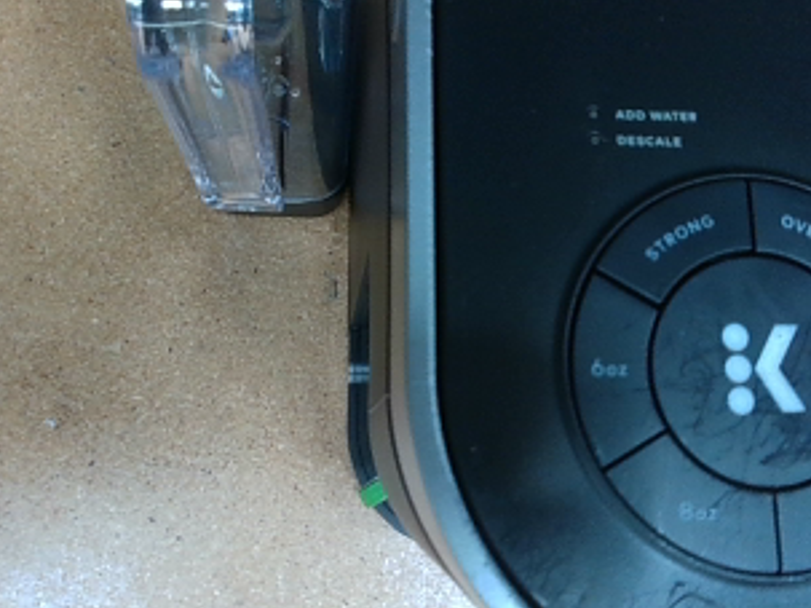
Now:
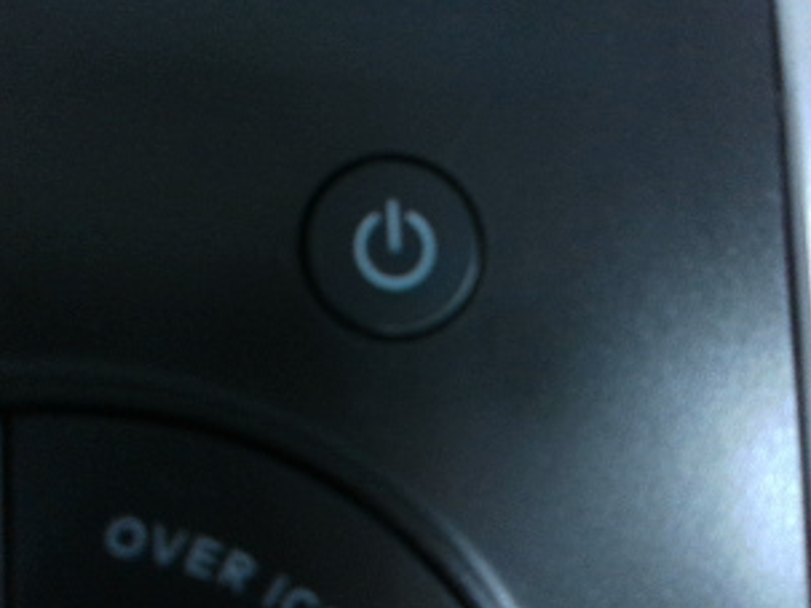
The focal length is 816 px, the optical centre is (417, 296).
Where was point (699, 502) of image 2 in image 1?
out of view
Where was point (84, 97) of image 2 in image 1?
[758, 82]
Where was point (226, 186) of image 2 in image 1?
[805, 112]
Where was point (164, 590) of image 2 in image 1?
[800, 240]
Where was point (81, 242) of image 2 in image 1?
[762, 129]
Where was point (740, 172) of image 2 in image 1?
out of view
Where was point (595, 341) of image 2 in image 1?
out of view
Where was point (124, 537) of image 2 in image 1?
[787, 221]
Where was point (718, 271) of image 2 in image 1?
out of view
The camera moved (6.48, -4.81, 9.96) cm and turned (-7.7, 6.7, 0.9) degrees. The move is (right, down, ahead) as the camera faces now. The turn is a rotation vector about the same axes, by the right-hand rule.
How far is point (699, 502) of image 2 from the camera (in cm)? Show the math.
Same point in image 1: out of view, so can't triangulate
Depth ≈ 5.9 cm
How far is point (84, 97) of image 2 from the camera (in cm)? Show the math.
Same point in image 1: (758, 82)
Lens distortion: small
Corrected for the turn = (758, 82) rotated by (7.7, -6.7, -0.9) degrees = (659, -33)
Disparity in x = 659 - 84 = 575 px
Pixels from centre = 659 - 417 = 242 px
Depth = (focal length * move right - pixels from centre * move ahead) / disparity = (816 * 6.48 - 242 * 9.96) / 575 = (5287.68 - 2410.32) / 575 = 2877.36 / 575 = 5.0 cm
